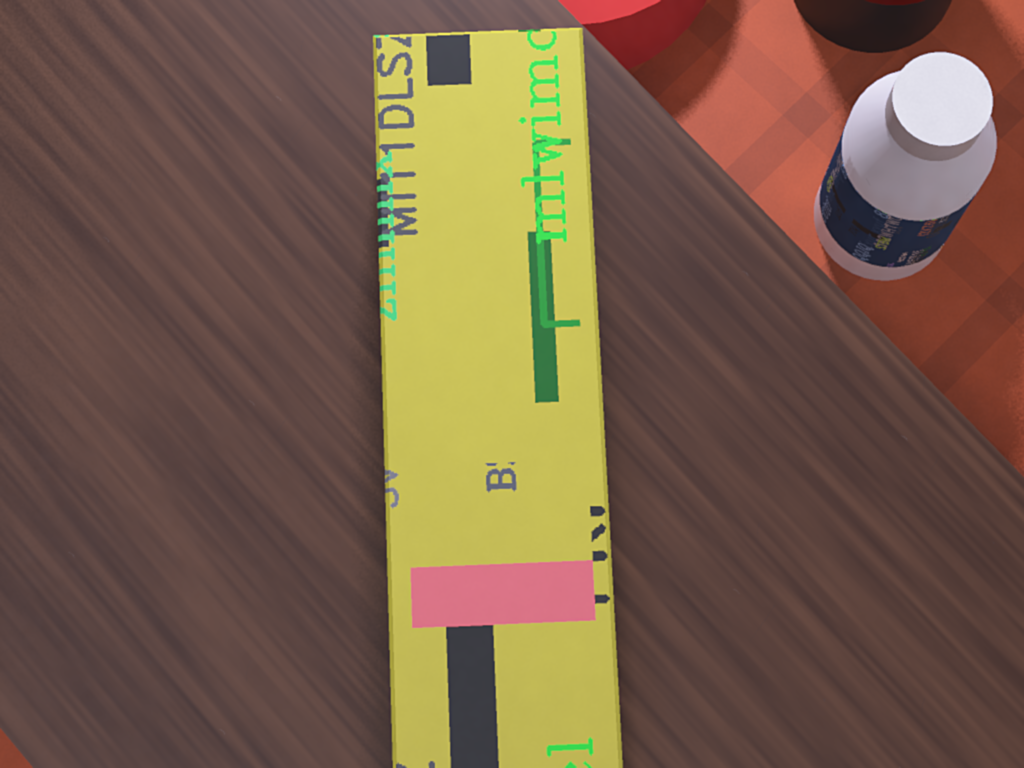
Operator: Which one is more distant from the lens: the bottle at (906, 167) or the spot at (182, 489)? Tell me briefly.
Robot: Looks like the bottle at (906, 167).
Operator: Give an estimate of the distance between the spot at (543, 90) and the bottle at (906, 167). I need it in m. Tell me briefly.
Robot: About 0.238 m.
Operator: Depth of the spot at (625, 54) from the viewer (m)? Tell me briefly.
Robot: Close to 0.726 m.
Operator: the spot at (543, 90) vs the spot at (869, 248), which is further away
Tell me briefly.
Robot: The spot at (869, 248) is more distant.
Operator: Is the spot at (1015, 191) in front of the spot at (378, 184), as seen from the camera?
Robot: nope
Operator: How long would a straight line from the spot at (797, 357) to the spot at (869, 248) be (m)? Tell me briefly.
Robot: Straight line: 0.247 m.
